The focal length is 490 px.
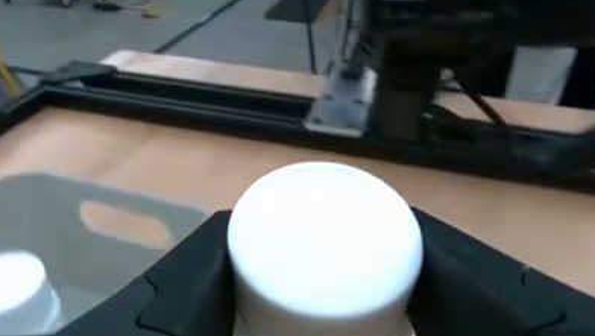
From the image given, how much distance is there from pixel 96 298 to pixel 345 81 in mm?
339

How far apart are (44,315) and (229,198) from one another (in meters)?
0.20

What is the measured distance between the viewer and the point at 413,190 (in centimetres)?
41.0

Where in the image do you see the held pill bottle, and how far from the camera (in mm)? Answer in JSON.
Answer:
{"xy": [324, 259], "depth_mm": 87}

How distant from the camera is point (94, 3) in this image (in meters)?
3.45

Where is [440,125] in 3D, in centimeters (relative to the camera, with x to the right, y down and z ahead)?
(12.8, -3.9, 44.8)

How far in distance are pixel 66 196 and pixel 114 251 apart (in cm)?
4.1

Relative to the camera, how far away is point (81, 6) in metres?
3.37

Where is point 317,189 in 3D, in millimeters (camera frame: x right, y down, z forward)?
(4, 4, 98)

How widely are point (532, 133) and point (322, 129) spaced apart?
0.614ft

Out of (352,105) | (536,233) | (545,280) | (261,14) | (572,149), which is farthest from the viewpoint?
(261,14)

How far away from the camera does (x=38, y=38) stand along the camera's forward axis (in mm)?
2808

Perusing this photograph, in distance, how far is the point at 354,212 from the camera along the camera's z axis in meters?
0.09

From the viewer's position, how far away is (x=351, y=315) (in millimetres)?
81

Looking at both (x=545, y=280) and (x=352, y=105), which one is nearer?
(x=545, y=280)

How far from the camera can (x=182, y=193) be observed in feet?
1.28

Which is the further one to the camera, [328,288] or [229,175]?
[229,175]

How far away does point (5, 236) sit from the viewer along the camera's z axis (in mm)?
260
